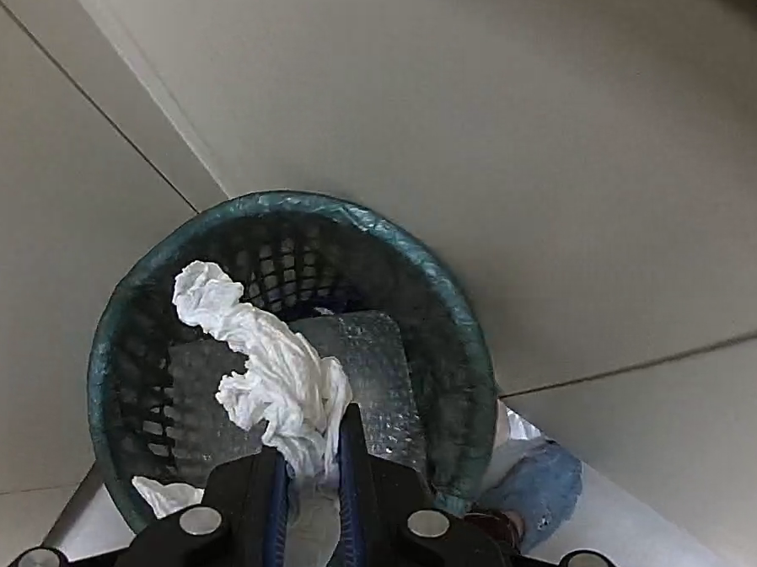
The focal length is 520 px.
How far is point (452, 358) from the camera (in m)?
0.35
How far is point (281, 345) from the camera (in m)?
0.13
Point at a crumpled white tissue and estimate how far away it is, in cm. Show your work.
Pixel: (270, 353)
Edge pixels: (227, 413), (295, 334)
Span in the image = √((295 − 227)² + (413 − 334)²) = 104 px
Actual span ≈ 2.6 cm
Distance = focal length × actual span ÷ span in the image = 520 × 2.6 ÷ 104 = 13.0 cm
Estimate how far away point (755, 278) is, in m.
0.12
